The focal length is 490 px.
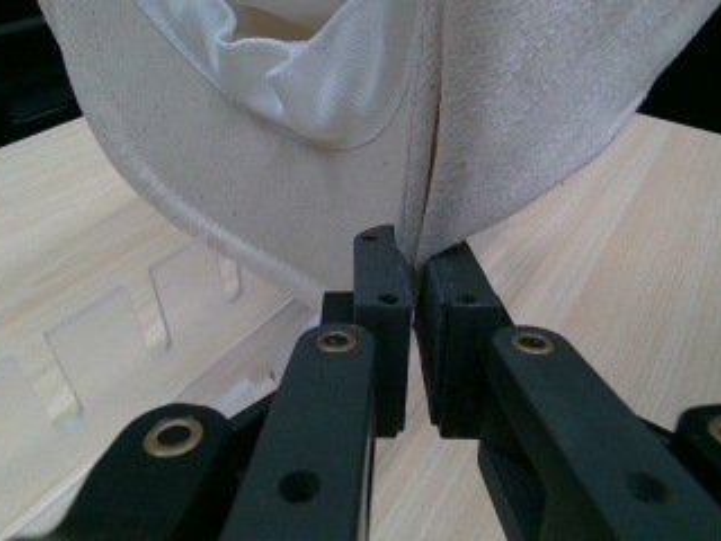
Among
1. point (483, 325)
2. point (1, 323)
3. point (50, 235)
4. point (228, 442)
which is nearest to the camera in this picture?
point (228, 442)

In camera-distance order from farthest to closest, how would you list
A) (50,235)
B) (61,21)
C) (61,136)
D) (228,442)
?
(61,136)
(50,235)
(61,21)
(228,442)

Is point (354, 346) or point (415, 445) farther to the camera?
point (415, 445)

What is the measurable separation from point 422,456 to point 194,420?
0.508 feet

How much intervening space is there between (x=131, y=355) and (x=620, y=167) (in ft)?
1.161

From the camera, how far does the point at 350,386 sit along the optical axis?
6.6 cm

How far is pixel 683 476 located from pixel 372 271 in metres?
0.060

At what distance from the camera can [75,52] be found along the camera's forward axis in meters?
0.187

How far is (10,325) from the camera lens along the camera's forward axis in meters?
0.248

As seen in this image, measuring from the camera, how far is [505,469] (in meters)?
0.076

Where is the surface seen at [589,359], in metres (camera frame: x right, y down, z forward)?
(0.111, 0.043, 0.234)

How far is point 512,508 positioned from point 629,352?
20.1 centimetres

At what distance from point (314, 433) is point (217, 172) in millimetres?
159

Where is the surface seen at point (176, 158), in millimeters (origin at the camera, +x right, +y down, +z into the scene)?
(-74, -45, 198)

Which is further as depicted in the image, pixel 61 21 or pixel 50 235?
pixel 50 235

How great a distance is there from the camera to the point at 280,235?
18.9cm

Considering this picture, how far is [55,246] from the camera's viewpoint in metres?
0.293

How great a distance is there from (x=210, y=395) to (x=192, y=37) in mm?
148

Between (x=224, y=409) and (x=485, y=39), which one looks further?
(x=224, y=409)

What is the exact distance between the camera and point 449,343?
84mm

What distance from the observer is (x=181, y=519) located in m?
0.050

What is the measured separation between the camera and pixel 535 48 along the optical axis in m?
0.081

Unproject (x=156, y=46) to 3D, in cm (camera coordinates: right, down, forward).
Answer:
(-7.7, -8.5, 18.7)
